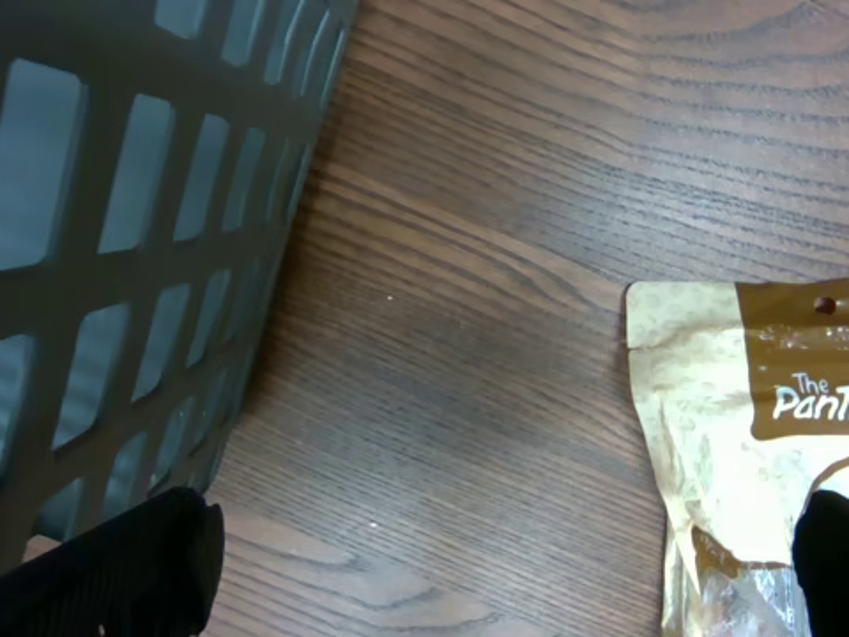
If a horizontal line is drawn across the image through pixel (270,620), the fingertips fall above it.
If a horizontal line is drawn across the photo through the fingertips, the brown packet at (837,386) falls above it.
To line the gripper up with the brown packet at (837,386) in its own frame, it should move 13.3 cm right and 4.6 cm down.
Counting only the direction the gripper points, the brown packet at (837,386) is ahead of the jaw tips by 11.3 cm.
